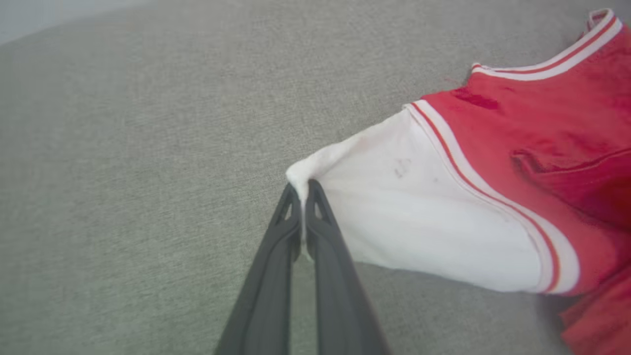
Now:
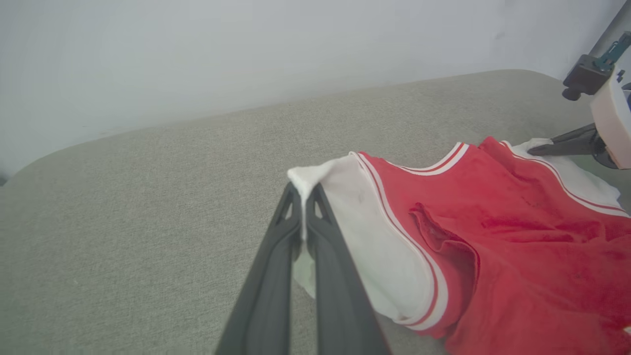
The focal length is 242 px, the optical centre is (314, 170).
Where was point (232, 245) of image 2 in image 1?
[207, 183]
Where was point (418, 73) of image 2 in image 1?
out of view
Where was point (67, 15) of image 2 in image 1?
out of view
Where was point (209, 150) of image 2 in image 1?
[170, 38]
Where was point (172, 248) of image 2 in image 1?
[117, 187]
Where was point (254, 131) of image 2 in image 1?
[238, 10]
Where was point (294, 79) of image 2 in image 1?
out of view
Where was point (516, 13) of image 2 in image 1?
out of view
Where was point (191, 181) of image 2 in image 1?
[142, 85]
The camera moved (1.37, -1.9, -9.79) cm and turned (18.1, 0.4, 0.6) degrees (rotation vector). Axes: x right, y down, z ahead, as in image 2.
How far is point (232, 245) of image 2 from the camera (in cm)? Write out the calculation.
In image 1: (207, 183)
Lens distortion: small
Without the rotation = (207, 183) rotated by (-18.1, -0.4, -0.6) degrees = (198, 265)
Shift in x = 198 − 232 = -34 px
Pixels from centre = 198 − 314 = -116 px
Depth = (focal length × move right − pixels from centre × move ahead) / shift = (242 × 1.37 − (-116) × (-9.79)) / (-34) = (331.54 − 1135.64) / (-34) = -804.1 / (-34) = 23.7 cm
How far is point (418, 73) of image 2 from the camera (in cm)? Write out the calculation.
In image 1: out of view, so can't triangulate
Estimated depth ≈ 68.3 cm
